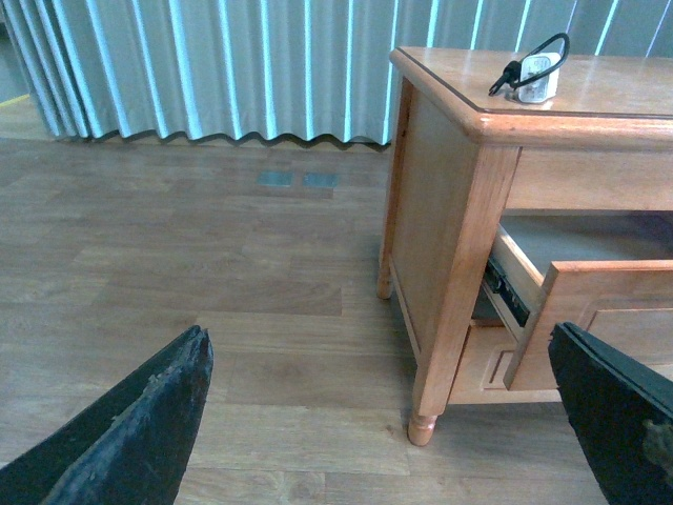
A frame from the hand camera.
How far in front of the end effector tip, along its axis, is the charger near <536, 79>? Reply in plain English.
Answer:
Approx. 30.1 cm.
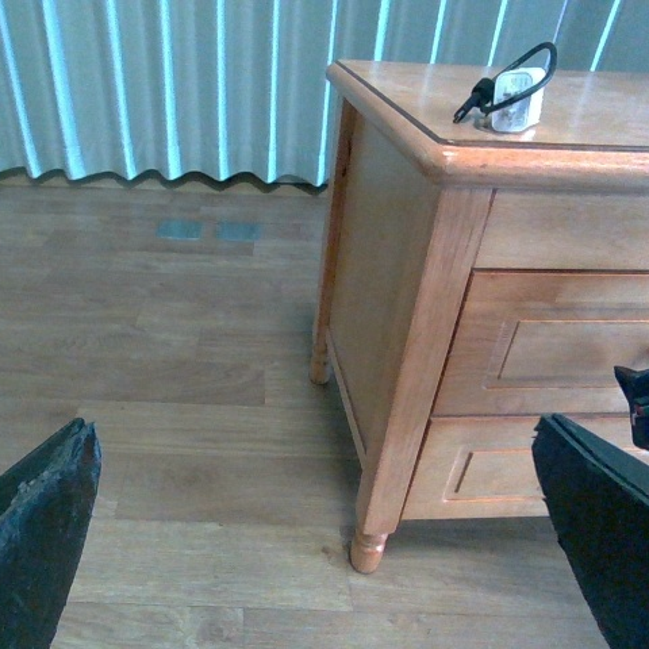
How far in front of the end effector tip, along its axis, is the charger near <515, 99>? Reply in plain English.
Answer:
Approx. 29.9 cm.
